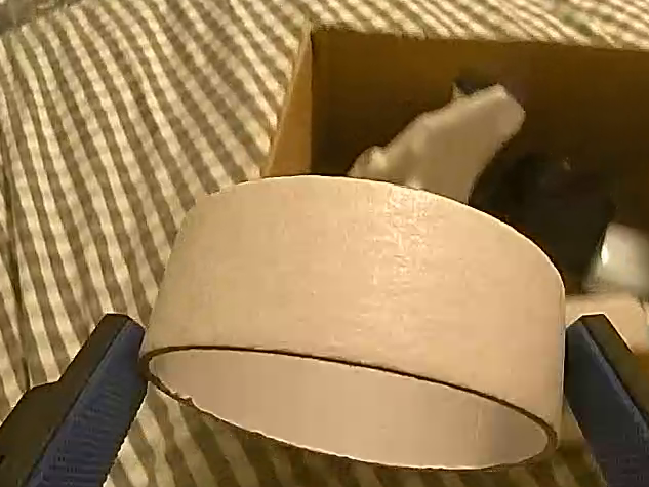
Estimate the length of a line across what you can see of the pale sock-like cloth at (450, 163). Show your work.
Real size ≈ 4.8 cm
Opposite edges: (418, 115), (471, 194)
Size in the image = √((471 − 418)² + (194 − 115)²) = 95 px
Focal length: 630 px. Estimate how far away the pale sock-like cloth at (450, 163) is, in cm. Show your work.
Distance from the camera = focal length × real size / size in the image = 630 × 4.8 / 95 = 31.8 cm
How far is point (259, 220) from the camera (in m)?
0.097
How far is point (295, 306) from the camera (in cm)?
8.6
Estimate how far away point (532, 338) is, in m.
0.096
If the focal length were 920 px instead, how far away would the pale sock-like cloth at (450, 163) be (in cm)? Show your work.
Distance from the camera = focal length × real size / size in the image = 920 × 4.8 / 95 = 46.5 cm
